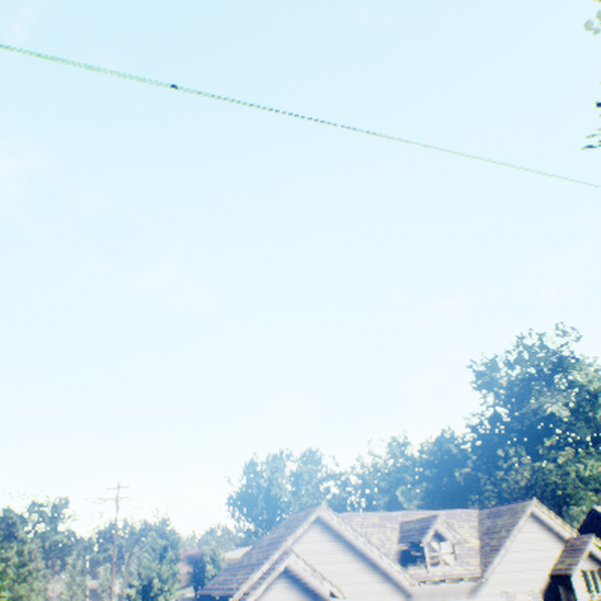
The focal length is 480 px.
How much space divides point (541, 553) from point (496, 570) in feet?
12.6

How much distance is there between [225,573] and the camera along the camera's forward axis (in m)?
28.8

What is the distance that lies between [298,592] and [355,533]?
4863 mm

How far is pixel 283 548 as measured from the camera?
79.0ft

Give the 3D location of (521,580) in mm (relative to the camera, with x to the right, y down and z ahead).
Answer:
(13399, 17296, 28498)

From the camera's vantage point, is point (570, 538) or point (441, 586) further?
point (570, 538)

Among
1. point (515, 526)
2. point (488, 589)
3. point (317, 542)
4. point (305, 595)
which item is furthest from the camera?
point (515, 526)

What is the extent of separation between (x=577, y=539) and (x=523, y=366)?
149ft

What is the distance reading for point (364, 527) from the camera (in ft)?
100.0

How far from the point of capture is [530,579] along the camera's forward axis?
28.8 m

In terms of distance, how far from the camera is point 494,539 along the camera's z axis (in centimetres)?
2996

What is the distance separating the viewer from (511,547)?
2943 cm

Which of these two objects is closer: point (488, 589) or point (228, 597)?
point (228, 597)

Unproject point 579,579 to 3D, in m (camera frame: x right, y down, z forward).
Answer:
(16.84, 17.17, 28.68)

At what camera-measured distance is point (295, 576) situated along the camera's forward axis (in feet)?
75.2

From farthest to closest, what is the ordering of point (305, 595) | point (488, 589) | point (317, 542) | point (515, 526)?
point (515, 526)
point (488, 589)
point (317, 542)
point (305, 595)

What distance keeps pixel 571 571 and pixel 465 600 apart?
22.4 ft

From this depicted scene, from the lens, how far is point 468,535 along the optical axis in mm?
31783

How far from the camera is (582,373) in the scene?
78626 millimetres

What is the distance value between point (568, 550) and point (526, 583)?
3838mm

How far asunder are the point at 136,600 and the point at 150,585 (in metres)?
28.3

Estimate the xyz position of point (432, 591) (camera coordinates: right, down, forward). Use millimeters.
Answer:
(7453, 16724, 26180)

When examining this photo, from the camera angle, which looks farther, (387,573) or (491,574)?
(491,574)
